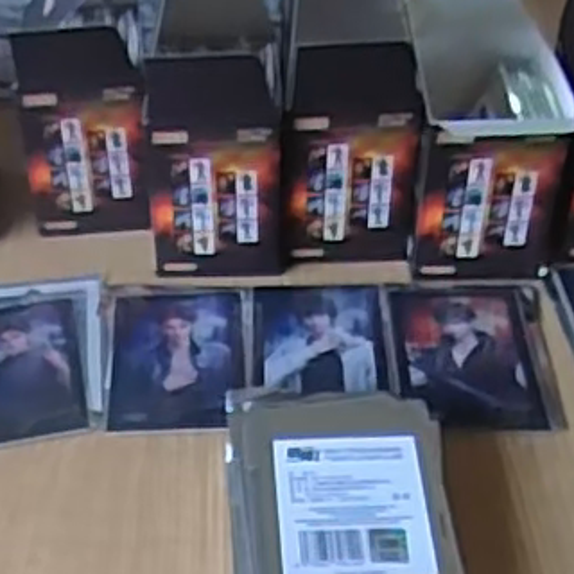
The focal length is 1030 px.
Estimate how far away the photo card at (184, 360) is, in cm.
53.9
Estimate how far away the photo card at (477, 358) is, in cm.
53.6
